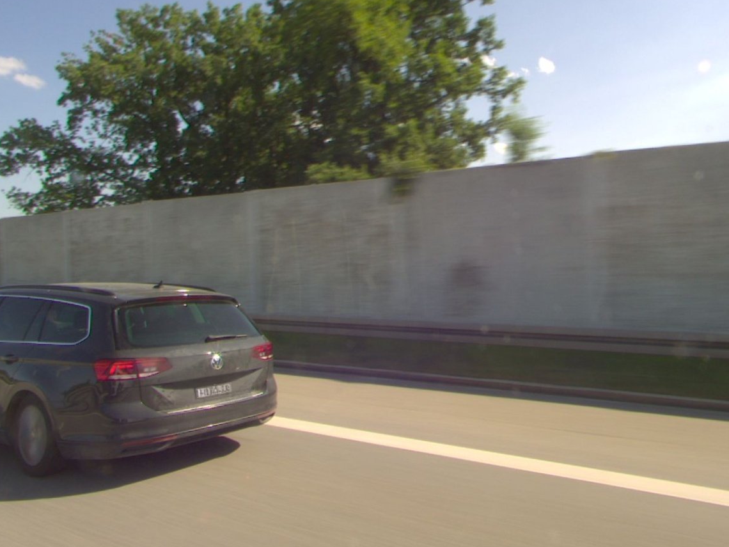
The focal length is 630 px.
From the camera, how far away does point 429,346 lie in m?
10.5

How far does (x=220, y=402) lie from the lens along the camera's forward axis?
12.8 ft

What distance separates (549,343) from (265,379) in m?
5.26

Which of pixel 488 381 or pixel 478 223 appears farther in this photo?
pixel 478 223

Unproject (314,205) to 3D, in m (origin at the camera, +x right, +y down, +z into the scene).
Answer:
(-1.02, -1.39, 13.62)

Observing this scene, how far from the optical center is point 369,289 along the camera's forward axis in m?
12.7

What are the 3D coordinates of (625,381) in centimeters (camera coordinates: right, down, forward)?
(325, 130, 743)

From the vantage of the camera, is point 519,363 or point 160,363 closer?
point 160,363

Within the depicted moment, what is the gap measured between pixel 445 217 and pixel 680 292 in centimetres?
436

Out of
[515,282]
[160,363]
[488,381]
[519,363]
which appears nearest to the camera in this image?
[160,363]

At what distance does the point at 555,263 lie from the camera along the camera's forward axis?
33.3 ft

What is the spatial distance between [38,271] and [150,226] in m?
6.02

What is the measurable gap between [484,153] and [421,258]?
3211 cm

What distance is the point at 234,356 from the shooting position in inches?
157

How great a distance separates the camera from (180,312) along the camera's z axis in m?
4.46

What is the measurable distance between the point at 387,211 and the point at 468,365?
14.4 feet

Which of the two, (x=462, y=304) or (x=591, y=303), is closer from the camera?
(x=591, y=303)

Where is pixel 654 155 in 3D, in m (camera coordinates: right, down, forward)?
(4.43, -1.74, 9.06)

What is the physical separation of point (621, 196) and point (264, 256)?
8167 millimetres

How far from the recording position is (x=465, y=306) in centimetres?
1130

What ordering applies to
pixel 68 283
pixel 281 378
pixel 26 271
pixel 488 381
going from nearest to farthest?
pixel 281 378 → pixel 488 381 → pixel 68 283 → pixel 26 271

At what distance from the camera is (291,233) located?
552 inches

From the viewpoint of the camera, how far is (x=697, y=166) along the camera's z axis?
8633mm
